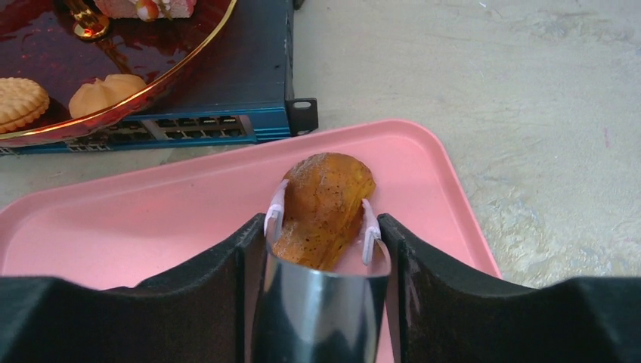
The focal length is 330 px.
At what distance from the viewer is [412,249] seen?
0.328 ft

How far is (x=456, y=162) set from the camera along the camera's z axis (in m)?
0.23

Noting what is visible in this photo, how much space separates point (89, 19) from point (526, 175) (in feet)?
1.06

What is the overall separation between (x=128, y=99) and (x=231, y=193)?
0.278ft

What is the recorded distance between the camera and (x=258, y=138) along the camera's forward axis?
0.24 m

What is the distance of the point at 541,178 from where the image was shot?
0.745 ft

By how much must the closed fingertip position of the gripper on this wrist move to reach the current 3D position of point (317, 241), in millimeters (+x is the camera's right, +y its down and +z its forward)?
(-4, 16, 37)

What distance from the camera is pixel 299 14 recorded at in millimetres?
305

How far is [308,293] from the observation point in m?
0.11

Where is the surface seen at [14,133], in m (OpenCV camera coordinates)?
(-0.146, -0.025, 0.152)

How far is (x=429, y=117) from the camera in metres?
0.25

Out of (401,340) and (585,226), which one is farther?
(585,226)

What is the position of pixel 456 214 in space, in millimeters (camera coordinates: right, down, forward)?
(84, 18, 212)

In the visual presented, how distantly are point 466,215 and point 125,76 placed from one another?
0.727 feet

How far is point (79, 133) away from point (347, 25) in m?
0.23

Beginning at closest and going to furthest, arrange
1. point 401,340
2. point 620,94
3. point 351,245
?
point 401,340, point 351,245, point 620,94

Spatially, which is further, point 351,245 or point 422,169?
point 422,169

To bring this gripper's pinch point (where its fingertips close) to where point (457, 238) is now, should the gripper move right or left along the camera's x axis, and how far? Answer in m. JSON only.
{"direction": "right", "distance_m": 0.085}

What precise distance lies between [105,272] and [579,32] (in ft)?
1.37

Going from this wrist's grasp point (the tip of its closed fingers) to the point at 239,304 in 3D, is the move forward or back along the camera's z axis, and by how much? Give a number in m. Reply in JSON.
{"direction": "back", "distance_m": 0.050}

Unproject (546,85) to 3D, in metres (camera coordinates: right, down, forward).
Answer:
(0.177, -0.082, 0.262)

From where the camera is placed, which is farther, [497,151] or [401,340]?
[497,151]

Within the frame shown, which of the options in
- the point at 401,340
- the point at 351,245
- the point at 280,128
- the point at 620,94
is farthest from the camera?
the point at 620,94

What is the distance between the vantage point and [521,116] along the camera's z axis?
250 millimetres

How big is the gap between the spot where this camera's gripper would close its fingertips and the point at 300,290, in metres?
0.04

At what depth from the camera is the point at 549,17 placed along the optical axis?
296mm

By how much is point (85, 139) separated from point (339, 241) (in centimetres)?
18.9
